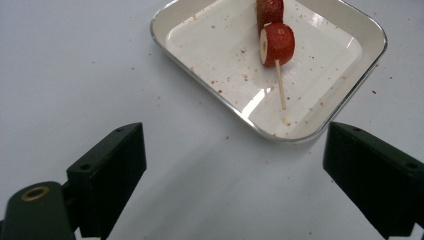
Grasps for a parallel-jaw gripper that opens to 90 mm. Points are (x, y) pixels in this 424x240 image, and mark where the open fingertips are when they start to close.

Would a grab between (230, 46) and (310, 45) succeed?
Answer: Yes

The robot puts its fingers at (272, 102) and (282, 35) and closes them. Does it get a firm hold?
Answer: Yes

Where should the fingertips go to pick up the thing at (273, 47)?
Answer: [[249, 56], [297, 59]]

